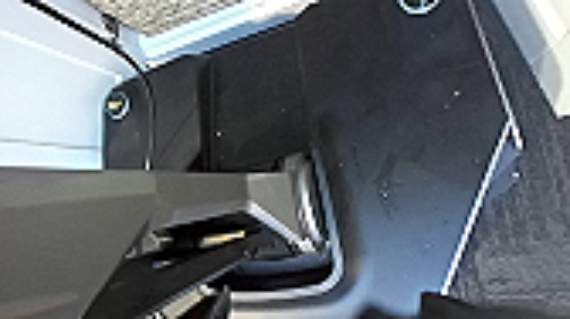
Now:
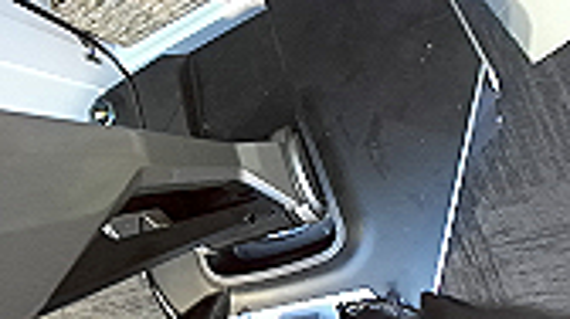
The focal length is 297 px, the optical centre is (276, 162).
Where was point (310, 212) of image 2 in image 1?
[310, 245]
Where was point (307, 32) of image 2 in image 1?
[333, 56]
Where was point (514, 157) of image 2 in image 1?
[523, 207]
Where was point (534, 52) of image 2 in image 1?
[561, 107]
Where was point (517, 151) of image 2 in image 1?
[527, 201]
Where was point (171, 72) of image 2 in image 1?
[189, 74]
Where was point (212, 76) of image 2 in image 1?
[231, 83]
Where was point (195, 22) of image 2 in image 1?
[219, 22]
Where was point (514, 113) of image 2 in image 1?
[530, 163]
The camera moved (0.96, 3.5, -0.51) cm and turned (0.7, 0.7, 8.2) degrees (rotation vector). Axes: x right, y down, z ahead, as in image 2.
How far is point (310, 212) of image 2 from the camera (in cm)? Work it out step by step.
In image 1: (310, 245)
Lens distortion: small
Without the rotation = (310, 245) rotated by (-0.7, -0.7, -8.2) degrees = (318, 243)
Shift in y = 243 - 212 = 31 px
Pixels from centre = 243 - 162 = 81 px
Depth = (focal length * move down - pixels from centre * move ahead) / shift = (297 * 3.5 - 81 * (-0.51)) / 31 = (1039.5 - (-41.31)) / 31 = 1080.81 / 31 = 34.9 cm
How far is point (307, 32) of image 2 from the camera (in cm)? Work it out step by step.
In image 1: (333, 56)
Lens distortion: small
Without the rotation = (333, 56) rotated by (-0.7, -0.7, -8.2) degrees = (314, 54)
Shift in y = 54 - 32 = 22 px
Pixels from centre = 54 - 162 = -108 px
Depth = (focal length * move down - pixels from centre * move ahead) / shift = (297 * 3.5 - (-108) * (-0.51)) / 22 = (1039.5 - 55.08) / 22 = 984.42 / 22 = 44.7 cm
